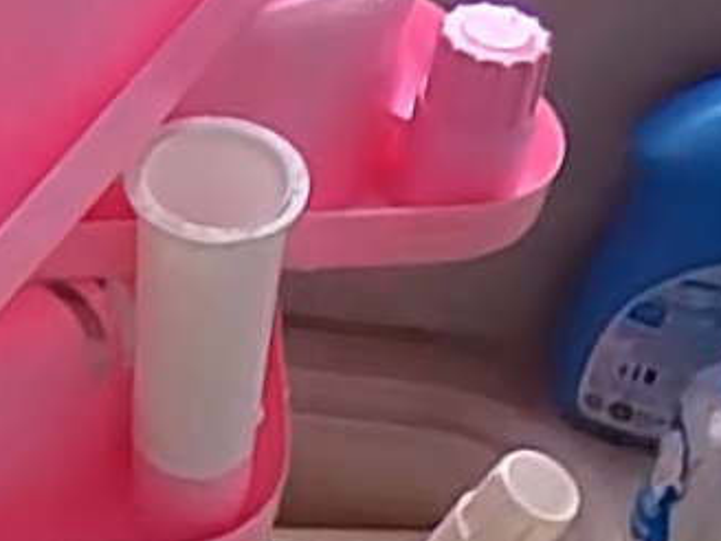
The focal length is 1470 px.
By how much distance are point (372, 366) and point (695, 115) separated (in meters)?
0.206

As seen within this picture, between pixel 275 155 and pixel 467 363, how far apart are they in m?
0.469

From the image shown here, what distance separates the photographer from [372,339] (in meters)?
0.750

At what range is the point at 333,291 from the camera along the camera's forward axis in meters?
0.753

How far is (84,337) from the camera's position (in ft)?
1.170

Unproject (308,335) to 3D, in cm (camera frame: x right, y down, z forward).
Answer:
(-2.6, 3.2, 73.3)

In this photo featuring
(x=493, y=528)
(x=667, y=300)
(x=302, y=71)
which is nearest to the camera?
(x=302, y=71)

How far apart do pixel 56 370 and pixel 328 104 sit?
9.3 centimetres

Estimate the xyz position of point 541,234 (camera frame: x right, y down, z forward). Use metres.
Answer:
(0.089, -0.019, 0.759)

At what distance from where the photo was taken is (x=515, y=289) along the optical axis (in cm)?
76.9

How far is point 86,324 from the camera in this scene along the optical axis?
35.5 cm

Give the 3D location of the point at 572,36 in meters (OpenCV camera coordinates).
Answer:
(0.095, -0.106, 0.684)

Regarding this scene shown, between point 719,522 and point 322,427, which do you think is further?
point 322,427

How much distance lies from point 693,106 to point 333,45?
1.047 feet

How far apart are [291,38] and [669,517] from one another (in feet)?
1.107

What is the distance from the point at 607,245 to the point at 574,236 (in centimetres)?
6.8

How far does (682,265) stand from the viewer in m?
0.653

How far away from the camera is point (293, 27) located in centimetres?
33.3

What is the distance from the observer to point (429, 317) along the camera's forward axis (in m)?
0.772

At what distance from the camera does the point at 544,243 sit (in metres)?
0.762

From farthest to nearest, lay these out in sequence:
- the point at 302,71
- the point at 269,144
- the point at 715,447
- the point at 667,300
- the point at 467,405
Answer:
the point at 467,405 → the point at 667,300 → the point at 715,447 → the point at 302,71 → the point at 269,144

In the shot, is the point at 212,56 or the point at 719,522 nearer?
the point at 212,56

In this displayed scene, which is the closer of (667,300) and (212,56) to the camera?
(212,56)
